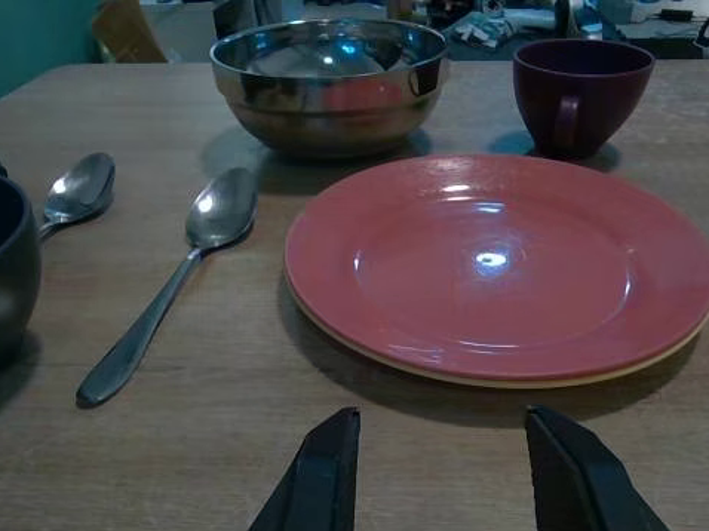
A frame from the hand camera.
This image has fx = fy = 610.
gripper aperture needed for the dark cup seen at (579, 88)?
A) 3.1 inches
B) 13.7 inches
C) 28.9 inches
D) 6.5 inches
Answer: A)
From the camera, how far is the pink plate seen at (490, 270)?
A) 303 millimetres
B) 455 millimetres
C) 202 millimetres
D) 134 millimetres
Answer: A)
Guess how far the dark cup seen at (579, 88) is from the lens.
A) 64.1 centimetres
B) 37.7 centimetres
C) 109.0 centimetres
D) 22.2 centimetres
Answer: B)
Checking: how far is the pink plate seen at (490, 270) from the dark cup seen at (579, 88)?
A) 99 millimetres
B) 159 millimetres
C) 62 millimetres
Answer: B)
